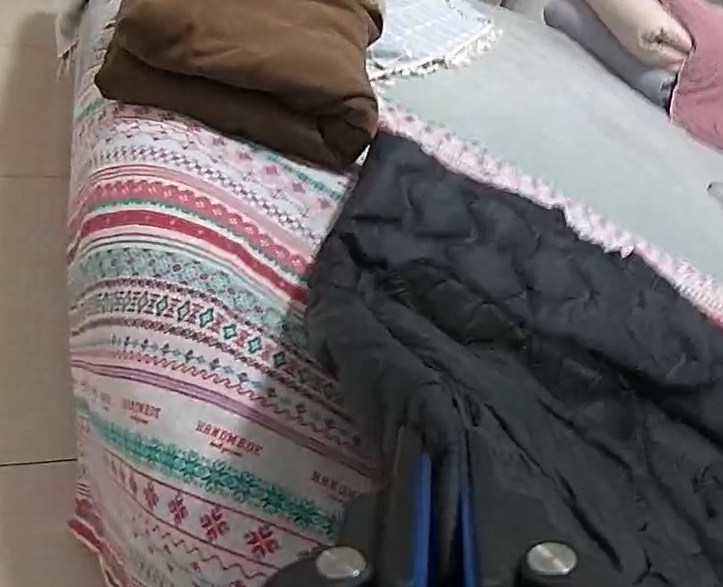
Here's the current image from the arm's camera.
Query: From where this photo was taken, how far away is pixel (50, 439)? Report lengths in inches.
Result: 26.5
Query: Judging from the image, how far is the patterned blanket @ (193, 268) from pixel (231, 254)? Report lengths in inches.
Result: 1.2
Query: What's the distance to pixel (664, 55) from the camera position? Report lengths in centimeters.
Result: 158.6
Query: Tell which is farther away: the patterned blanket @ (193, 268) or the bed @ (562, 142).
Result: bed
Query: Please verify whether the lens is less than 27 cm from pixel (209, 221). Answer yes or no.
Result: No.
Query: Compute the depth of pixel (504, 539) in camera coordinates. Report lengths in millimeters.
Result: 80
